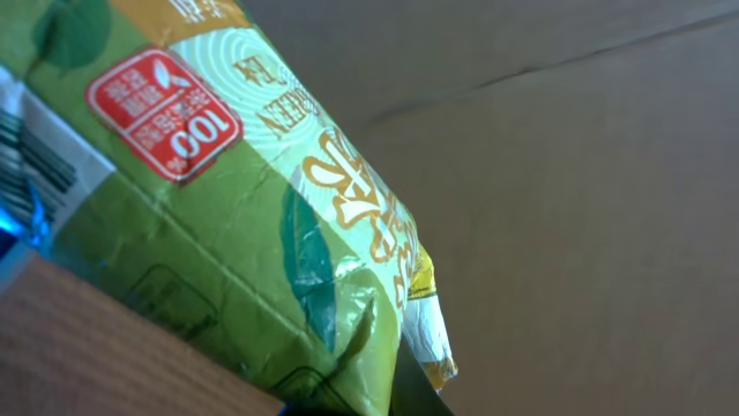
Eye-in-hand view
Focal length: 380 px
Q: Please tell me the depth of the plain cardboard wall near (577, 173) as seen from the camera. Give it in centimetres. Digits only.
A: 22.1
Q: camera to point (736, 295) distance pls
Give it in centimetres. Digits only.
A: 30.4
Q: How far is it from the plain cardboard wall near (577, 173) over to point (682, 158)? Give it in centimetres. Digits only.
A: 6.0
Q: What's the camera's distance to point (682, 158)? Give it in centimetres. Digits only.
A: 21.7
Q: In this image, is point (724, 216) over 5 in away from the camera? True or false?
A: true
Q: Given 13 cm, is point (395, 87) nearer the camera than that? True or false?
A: false
